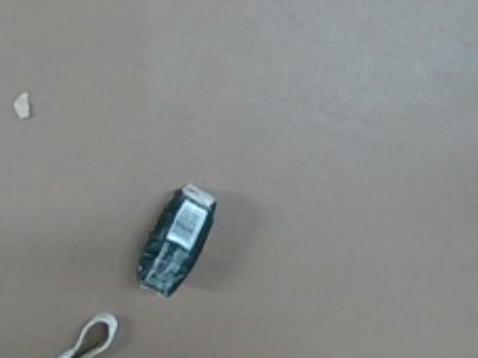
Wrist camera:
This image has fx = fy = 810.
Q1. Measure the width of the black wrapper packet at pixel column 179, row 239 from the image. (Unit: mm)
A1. 39 mm

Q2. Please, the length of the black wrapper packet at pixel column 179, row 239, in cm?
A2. 8.0 cm

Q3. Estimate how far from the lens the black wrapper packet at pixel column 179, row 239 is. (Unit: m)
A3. 0.556 m

